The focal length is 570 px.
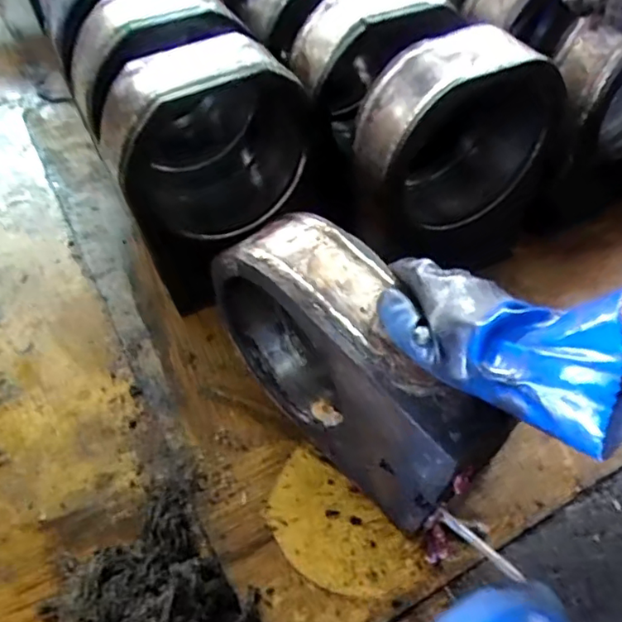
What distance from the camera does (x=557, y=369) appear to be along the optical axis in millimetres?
360

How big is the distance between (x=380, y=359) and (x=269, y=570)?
0.854ft

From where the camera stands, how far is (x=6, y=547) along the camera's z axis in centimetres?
58.3

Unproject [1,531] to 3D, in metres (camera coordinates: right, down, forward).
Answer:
(-0.321, 0.228, 0.593)

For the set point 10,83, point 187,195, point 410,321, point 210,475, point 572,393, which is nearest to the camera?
point 572,393

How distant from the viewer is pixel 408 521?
533 millimetres

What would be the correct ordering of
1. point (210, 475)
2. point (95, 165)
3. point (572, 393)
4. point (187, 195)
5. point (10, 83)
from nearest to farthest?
1. point (572, 393)
2. point (210, 475)
3. point (187, 195)
4. point (95, 165)
5. point (10, 83)

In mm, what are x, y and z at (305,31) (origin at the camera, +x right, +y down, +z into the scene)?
(-6, -322, 657)

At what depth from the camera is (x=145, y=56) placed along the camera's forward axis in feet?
1.848

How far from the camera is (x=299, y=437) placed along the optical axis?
2.111ft

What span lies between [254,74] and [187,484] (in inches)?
17.08

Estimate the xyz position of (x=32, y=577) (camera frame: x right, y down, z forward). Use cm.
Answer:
(-27.4, 26.2, 56.3)

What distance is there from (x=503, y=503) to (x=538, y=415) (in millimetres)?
261

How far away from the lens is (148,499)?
0.609m

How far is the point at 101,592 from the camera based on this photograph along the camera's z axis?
0.502m

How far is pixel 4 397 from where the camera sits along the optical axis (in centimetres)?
69.2

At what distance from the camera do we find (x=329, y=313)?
18.21 inches

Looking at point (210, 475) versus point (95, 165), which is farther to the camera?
point (95, 165)

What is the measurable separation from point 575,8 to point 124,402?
696mm

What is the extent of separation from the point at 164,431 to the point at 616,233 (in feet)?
2.275

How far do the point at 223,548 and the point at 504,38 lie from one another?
0.589m

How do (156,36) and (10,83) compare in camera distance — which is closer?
(156,36)

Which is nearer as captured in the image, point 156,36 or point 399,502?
point 399,502
